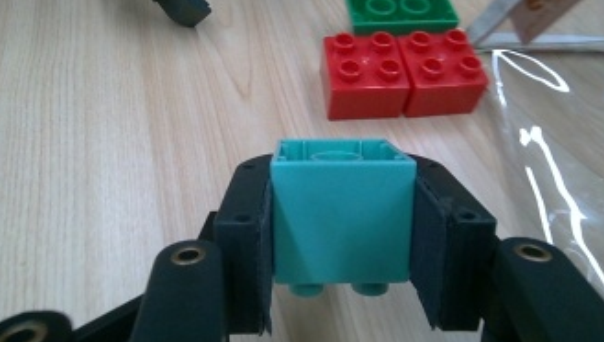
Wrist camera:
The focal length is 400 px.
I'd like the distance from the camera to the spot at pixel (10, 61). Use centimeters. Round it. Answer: 18
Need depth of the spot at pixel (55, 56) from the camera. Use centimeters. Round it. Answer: 18
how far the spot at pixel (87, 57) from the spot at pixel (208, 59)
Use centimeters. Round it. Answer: 6
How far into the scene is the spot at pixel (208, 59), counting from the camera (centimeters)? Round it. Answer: 19
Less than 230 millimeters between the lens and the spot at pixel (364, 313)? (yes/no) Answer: Yes.
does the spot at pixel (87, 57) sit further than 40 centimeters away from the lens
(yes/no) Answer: No.
